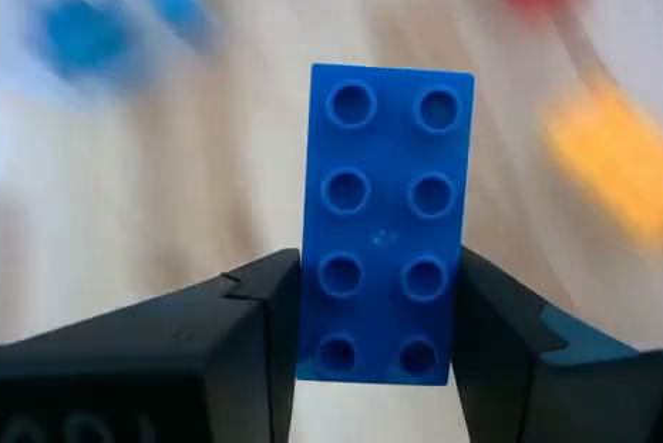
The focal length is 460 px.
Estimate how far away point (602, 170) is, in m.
0.187
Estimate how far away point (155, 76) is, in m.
0.305
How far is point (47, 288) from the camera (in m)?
0.289
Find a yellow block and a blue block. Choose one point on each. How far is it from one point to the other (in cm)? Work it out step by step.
Yellow block: at (612, 148), depth ≈ 18.8 cm
Blue block: at (391, 114), depth ≈ 9.0 cm
Difference in the image plane ≈ 10.5 cm
Depth difference = 18.8 − 9.0 = 9.8 cm
Distance = √(difference in the image plane² + depth difference²) = √(10.5² + 9.8²) = 14.4 cm
